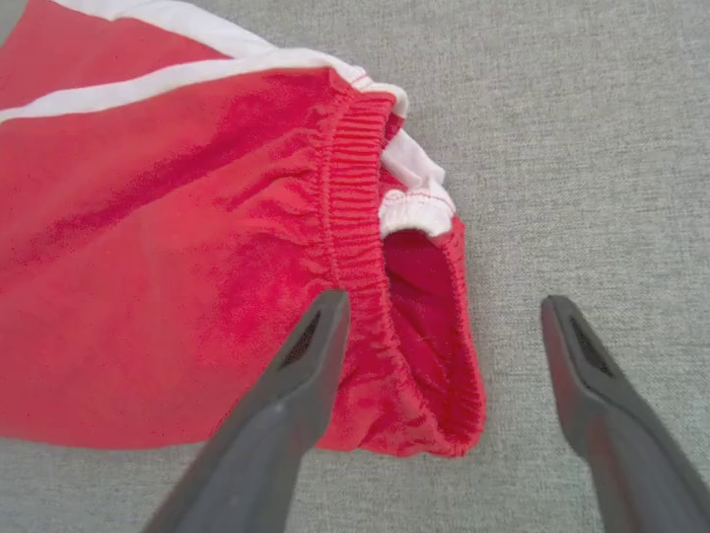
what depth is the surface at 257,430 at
It's about 7.5 cm away.
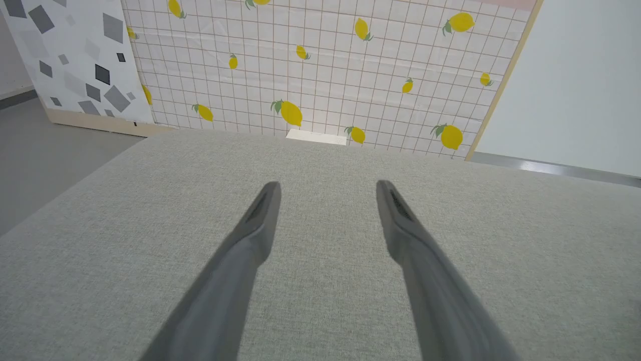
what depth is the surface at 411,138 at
It's about 88.5 cm away.
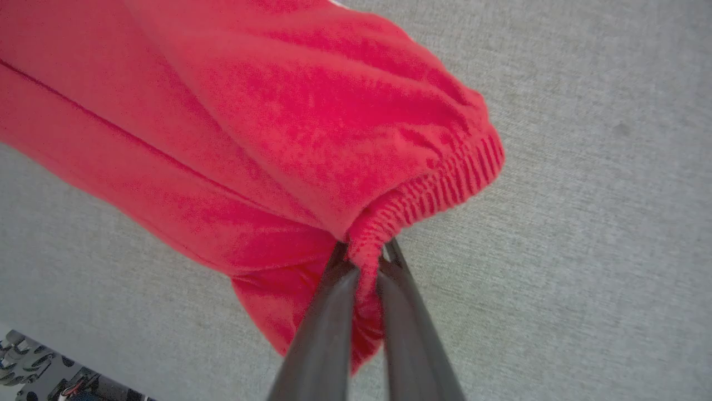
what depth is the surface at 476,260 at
It's about 11.9 cm away.
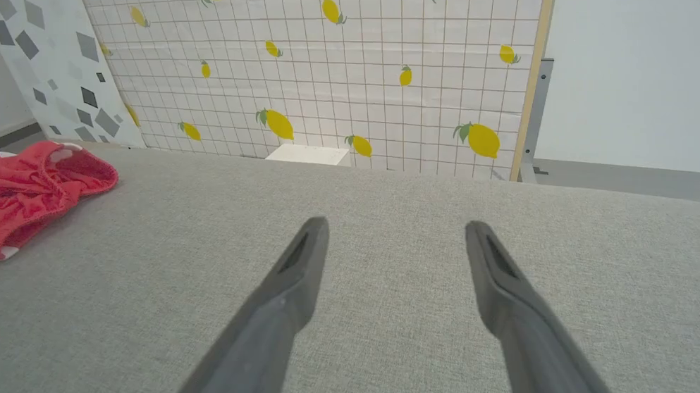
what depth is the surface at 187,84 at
It's about 107.9 cm away.
